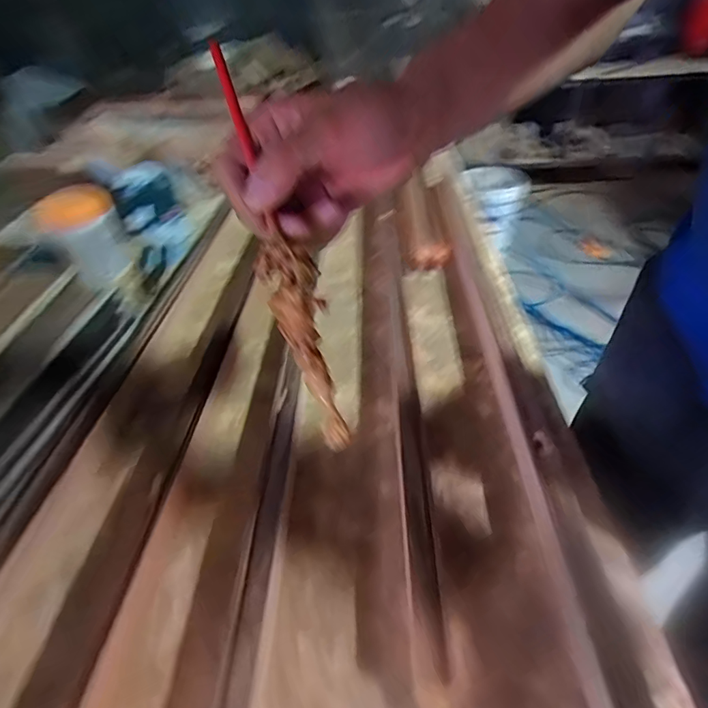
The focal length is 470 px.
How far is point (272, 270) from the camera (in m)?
0.268
